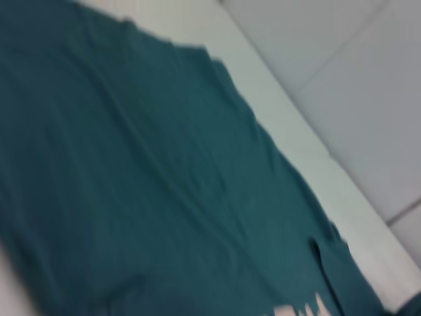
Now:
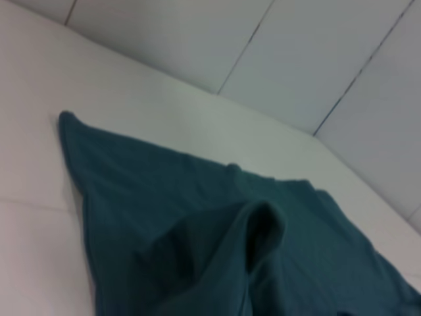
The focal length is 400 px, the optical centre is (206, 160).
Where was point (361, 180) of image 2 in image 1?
[258, 56]
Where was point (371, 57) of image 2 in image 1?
out of view
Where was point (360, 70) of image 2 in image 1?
out of view
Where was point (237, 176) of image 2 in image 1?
[132, 34]
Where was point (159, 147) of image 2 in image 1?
out of view
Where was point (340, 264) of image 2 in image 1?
[221, 129]
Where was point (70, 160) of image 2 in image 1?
out of view
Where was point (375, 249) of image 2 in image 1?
[257, 120]
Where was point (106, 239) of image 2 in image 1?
out of view
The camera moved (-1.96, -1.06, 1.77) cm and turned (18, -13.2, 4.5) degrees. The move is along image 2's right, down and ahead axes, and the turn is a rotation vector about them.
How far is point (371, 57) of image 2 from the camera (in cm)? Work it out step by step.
Match in image 1: out of view, so can't triangulate
Estimated depth: about 112.7 cm
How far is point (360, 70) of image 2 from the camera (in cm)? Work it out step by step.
Match in image 1: out of view, so can't triangulate
Estimated depth: about 114.4 cm
